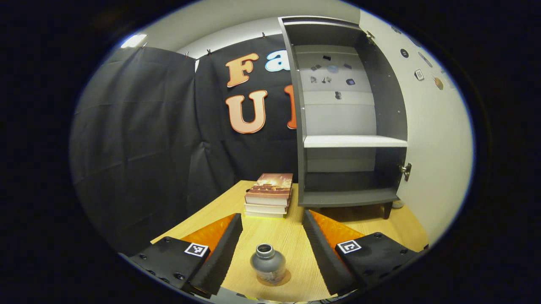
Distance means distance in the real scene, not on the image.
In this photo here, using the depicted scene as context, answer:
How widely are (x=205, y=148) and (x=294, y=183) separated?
0.708 meters

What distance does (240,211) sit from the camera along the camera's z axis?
0.534 metres

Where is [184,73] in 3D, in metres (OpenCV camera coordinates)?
(-0.691, -0.749, 0.742)

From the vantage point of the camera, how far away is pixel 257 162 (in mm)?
887

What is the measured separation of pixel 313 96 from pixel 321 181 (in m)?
0.438

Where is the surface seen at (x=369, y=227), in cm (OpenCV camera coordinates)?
(34.5, 29.1, 30.3)

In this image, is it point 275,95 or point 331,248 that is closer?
point 331,248

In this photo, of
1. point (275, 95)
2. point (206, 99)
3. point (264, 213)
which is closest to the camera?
point (264, 213)

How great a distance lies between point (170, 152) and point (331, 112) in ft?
3.126

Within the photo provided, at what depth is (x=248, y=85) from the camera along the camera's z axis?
0.783 meters

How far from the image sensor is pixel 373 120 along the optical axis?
49.1cm

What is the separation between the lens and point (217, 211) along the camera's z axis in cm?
52.3

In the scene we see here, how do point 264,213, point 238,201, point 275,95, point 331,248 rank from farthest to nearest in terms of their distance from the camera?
point 275,95 → point 238,201 → point 264,213 → point 331,248

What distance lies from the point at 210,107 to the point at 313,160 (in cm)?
84.3

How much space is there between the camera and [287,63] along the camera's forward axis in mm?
669

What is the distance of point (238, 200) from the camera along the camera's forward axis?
2.052 feet

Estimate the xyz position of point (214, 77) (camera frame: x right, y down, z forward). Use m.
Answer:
(-0.441, -0.699, 0.847)

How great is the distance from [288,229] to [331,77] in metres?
0.782

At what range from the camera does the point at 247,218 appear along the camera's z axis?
48.9cm

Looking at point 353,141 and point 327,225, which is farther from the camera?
point 353,141

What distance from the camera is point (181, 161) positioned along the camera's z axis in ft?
2.507

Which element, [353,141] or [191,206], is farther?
[191,206]

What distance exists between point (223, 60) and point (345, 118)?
1.028 m
